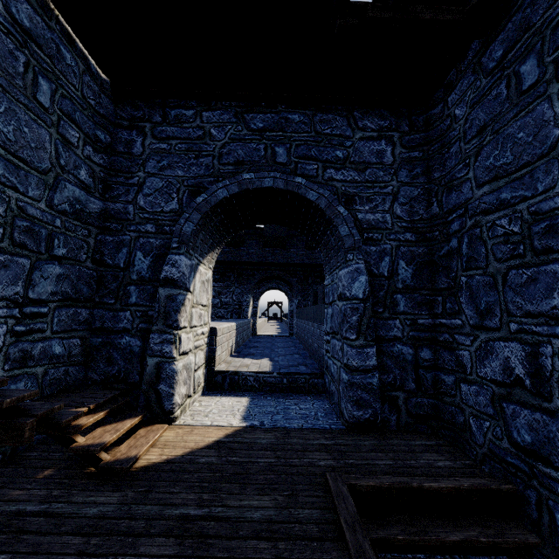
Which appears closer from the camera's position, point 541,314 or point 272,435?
point 541,314

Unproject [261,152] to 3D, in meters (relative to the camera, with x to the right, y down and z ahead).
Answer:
(-0.33, -2.37, 5.21)

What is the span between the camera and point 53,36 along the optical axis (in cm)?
386

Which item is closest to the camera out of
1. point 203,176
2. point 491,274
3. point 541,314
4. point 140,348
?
point 541,314

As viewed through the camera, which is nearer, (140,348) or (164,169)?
(140,348)

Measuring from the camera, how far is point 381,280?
4.96 metres

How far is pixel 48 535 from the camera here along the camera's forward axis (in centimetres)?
228

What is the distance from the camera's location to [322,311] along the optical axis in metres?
7.32

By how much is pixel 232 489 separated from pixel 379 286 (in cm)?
368

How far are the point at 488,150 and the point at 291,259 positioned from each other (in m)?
13.0

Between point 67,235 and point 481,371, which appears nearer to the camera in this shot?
point 481,371

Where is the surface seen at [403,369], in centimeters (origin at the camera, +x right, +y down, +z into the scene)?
(211, 153, 478)

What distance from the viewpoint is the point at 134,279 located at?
4.90m

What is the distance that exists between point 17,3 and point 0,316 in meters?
3.72

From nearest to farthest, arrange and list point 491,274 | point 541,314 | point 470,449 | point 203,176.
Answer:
point 541,314 < point 491,274 < point 470,449 < point 203,176

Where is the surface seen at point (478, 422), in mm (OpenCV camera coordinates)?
(2717, 1953, 3822)

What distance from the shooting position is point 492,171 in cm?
372

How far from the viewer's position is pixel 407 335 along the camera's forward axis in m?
4.85

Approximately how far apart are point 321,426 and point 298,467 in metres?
1.41

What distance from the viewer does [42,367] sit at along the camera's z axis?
152 inches

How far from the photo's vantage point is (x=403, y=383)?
15.6ft

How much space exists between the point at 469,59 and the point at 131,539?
7093mm

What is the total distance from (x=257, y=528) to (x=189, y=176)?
16.7 feet
